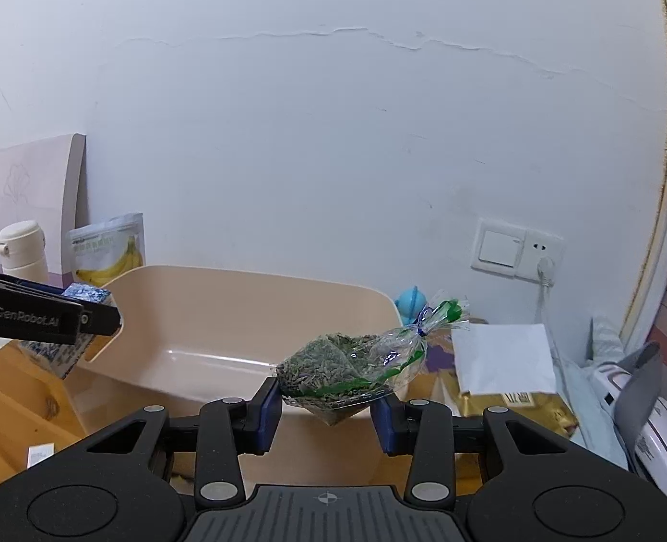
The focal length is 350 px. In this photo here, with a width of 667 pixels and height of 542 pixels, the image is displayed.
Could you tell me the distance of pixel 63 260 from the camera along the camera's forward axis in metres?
0.589

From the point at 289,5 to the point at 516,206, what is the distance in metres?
0.508

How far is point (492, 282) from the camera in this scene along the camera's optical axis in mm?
592

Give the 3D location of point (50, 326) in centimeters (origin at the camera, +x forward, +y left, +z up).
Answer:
(12.9, 13.3, -2.3)

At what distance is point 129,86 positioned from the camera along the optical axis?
0.548m

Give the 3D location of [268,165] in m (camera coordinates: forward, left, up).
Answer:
(0.578, 0.107, 0.177)

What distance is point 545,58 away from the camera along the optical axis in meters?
0.447

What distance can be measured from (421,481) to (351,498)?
0.58 inches

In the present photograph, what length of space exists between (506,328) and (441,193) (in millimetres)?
279

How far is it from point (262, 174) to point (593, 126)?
59.1 centimetres

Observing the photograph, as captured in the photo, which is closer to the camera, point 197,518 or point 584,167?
point 197,518

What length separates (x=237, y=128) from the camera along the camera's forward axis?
0.562m

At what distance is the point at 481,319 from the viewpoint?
60.8 centimetres

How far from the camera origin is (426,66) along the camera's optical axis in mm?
491

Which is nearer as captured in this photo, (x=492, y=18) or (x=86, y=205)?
(x=492, y=18)

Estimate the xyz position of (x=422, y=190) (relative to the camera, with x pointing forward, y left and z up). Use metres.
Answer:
(0.560, -0.144, 0.132)

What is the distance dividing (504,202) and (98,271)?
63.5 cm

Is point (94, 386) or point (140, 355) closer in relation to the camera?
point (94, 386)

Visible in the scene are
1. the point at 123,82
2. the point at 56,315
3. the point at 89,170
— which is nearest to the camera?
the point at 56,315

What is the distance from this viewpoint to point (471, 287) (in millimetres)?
602

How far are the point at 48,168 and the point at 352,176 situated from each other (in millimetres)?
638

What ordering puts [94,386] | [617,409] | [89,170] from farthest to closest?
[89,170]
[617,409]
[94,386]

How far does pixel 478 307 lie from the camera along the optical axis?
61.2 centimetres
